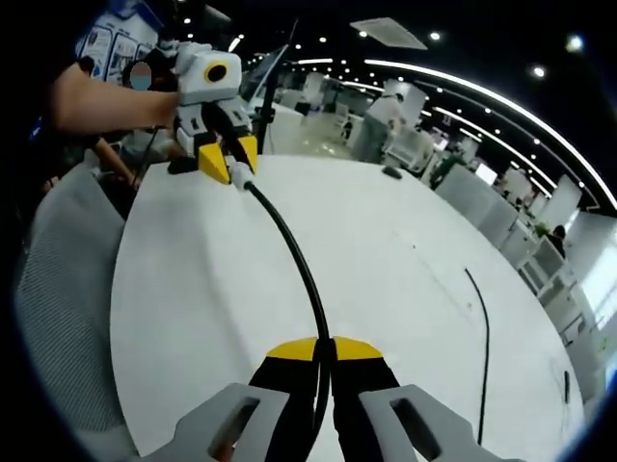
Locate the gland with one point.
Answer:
[240, 175]

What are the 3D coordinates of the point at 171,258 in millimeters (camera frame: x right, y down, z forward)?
(-221, 30, 253)

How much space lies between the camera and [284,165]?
0.621 m

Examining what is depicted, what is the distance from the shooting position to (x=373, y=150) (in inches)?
145.84

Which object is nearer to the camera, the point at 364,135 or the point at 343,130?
the point at 364,135

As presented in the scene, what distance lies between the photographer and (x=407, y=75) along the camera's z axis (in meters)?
4.002

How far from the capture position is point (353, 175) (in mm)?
713

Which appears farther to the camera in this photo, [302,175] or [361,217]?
[302,175]

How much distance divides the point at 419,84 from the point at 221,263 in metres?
6.721

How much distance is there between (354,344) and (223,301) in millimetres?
200

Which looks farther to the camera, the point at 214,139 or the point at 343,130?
the point at 343,130

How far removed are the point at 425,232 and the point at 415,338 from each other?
36.9cm

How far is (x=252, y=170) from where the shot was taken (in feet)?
0.617

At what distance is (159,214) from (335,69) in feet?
22.118

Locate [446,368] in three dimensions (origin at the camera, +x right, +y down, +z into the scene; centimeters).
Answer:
(20.5, 20.4, 22.4)

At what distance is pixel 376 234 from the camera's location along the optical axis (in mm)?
452

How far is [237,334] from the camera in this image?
208mm

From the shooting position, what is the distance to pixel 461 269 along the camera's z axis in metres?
0.446

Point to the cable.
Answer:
(298, 260)
